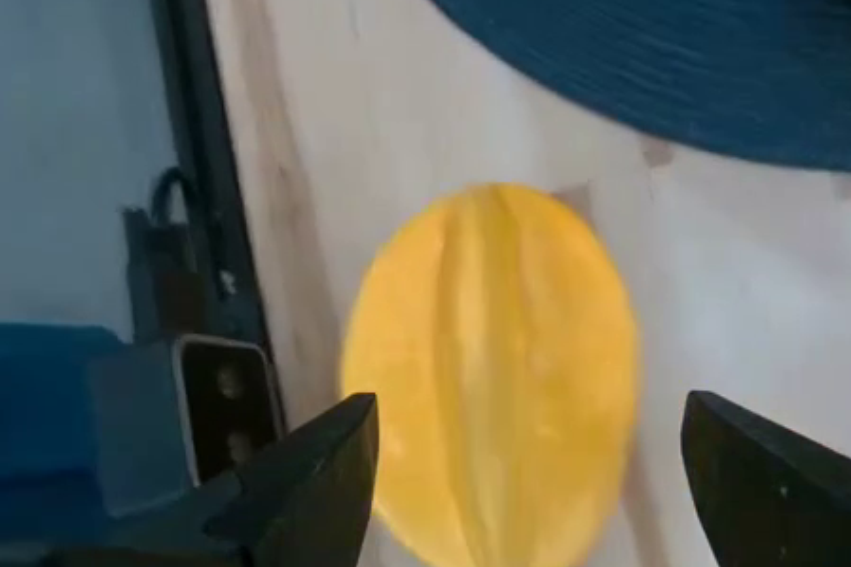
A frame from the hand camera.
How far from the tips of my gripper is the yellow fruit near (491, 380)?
Approx. 26 mm
